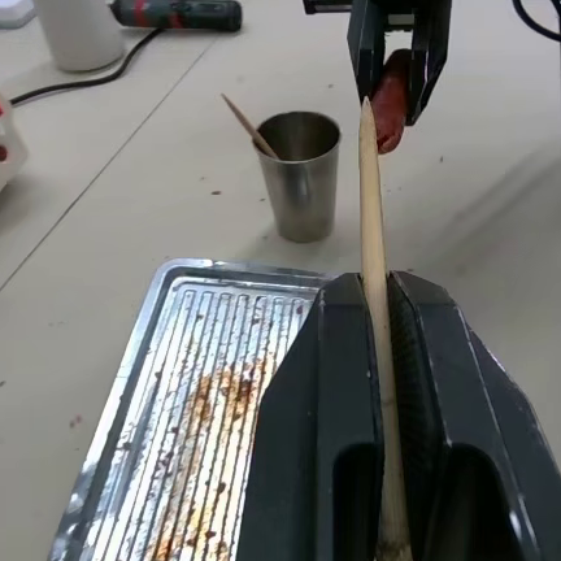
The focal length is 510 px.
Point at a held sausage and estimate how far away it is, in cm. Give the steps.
Pixel: (391, 101)
Opposite edges: (371, 100), (408, 102)
Apparent size = sqrt((408 - 371)^2 + (102 - 100)^2) = 37 px
Physical size: about 1.6 cm
Distance from the camera = focal length * physical size / apparent size = 510 * 1.6 / 37 = 22.1 cm
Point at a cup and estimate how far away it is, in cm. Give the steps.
Pixel: (301, 175)
Opposite edges: (296, 112), (296, 242)
Apparent size = 242 - 112 = 130 px
Physical size: about 9.3 cm
Distance from the camera = focal length * physical size / apparent size = 510 * 9.3 / 130 = 36.5 cm
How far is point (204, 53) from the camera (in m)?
0.593
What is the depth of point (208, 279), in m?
0.356
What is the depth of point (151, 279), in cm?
36.1
